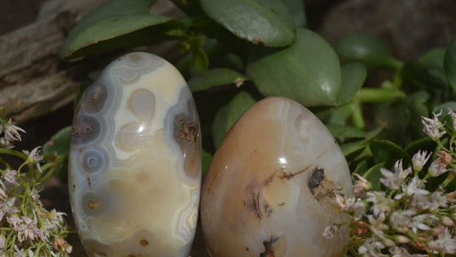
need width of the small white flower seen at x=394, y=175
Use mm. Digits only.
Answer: 13
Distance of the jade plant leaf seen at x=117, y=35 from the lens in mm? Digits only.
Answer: 415
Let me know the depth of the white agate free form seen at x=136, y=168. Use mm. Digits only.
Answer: 391
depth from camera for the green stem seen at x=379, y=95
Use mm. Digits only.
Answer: 523
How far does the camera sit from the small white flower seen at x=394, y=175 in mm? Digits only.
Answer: 376
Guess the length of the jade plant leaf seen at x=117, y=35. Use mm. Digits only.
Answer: 54
